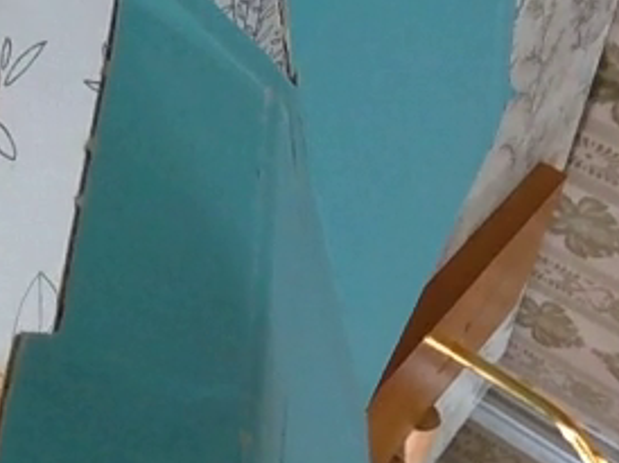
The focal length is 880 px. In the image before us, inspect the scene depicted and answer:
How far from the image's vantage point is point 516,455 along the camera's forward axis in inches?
34.10

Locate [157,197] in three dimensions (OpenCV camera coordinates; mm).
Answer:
(-13, -3, 73)

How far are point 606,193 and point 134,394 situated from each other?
592mm

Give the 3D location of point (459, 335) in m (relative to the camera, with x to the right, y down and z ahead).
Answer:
(0.085, 0.059, 0.499)

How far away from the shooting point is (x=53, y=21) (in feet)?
0.504

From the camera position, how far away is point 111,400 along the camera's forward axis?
2.59 inches

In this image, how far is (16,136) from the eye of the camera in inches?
6.26

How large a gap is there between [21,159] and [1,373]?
5.3cm

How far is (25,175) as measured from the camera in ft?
0.545

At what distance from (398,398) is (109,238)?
1.302 ft

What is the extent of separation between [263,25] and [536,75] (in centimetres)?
24.9

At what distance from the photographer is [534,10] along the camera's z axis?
373mm

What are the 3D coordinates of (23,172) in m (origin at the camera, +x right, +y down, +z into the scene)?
(-0.054, -0.011, 0.165)

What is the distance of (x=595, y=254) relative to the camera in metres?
0.665

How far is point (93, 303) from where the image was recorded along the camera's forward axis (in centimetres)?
6.9

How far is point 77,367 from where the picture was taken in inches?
2.63
